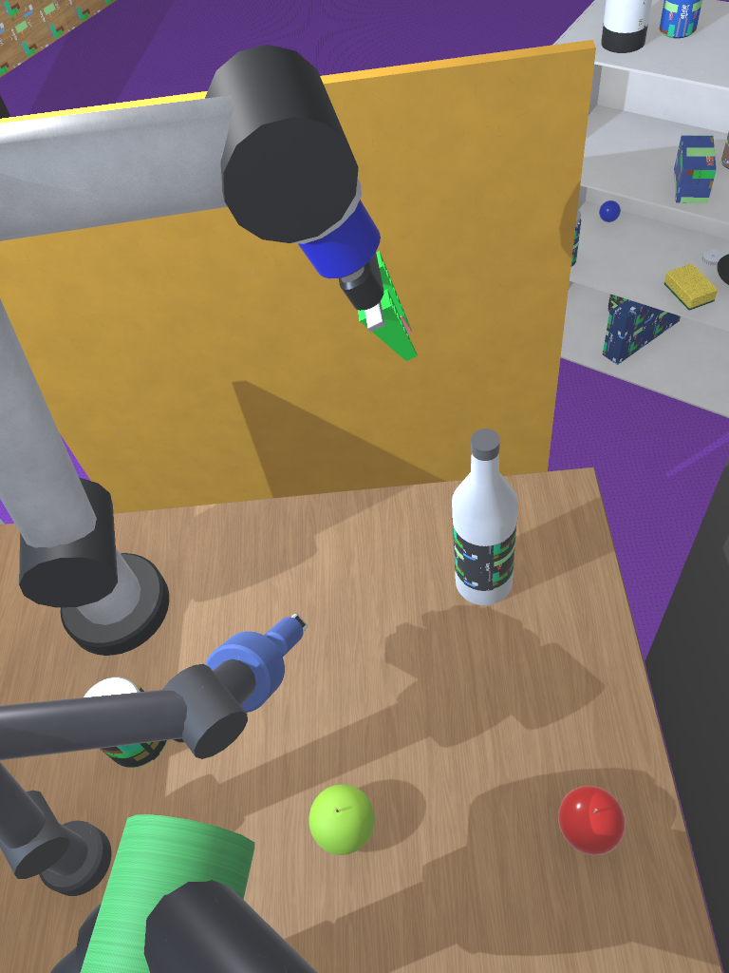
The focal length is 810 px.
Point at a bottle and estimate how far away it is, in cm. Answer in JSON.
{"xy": [484, 525], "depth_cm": 91.6}
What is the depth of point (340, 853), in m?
0.877
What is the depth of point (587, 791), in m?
0.867
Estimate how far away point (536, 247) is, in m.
1.223
